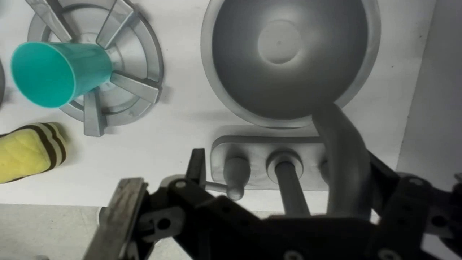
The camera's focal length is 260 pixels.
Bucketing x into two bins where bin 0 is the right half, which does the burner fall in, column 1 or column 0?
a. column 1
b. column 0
a.
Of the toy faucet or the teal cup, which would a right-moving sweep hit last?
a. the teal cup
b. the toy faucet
b.
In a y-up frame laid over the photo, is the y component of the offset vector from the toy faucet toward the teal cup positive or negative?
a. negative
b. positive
b.
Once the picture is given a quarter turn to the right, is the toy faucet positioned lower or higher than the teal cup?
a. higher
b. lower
b.
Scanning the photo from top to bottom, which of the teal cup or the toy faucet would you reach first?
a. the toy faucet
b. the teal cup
b.
